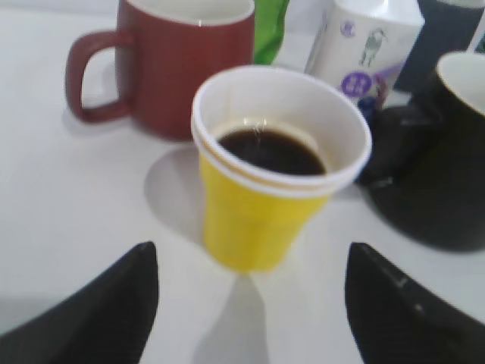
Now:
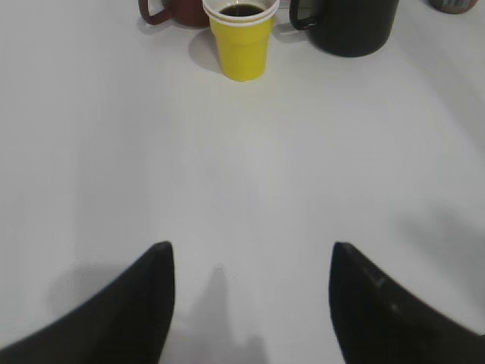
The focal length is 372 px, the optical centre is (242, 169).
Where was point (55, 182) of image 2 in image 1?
out of view
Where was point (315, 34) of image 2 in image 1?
[382, 195]
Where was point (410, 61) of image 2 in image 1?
out of view
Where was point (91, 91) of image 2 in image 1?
out of view
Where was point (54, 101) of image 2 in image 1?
out of view
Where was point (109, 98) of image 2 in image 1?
out of view
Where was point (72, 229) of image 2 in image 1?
out of view
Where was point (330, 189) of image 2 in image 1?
out of view
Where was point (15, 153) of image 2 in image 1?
out of view
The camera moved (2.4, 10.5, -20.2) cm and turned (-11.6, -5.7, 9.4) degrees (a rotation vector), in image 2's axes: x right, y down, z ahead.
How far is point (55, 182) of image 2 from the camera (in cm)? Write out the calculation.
In image 1: out of view, so can't triangulate
Depth by eye ≈ 32.9 cm
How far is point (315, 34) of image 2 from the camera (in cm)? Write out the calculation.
In image 1: (382, 195)
Lens distortion: small
With the camera's turn undone = (382, 195) rotated by (11.6, 5.7, -9.4) degrees = (424, 91)
Shift in x = 424 − 315 = 109 px
Pixels from centre = 424 − 242 = 182 px
Depth = (focal length × move right − pixels from centre × move ahead) / shift = (372 × 2.4 − 182 × (-20.2)) / 109 = (892.8 − (-3676.4)) / 109 = 4569.2 / 109 = 41.9 cm
